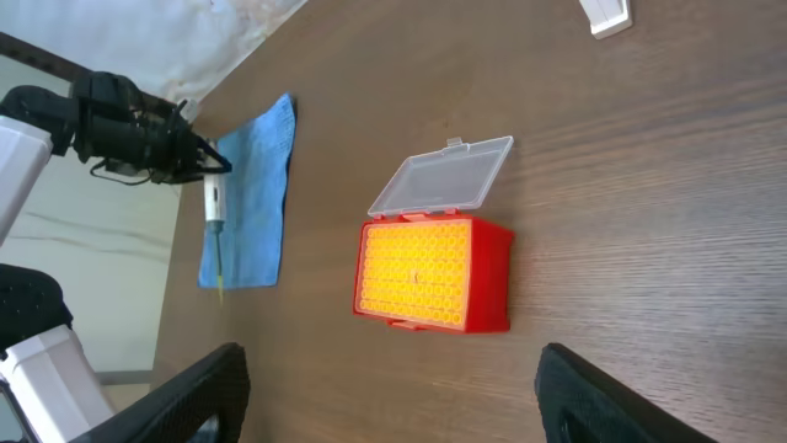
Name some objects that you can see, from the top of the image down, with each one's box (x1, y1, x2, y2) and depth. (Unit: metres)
blue cloth: [198, 94, 295, 289]; 0.688 m
white plastic object: [368, 135, 513, 217]; 0.359 m
red pipette tip box: [353, 137, 514, 333]; 0.312 m

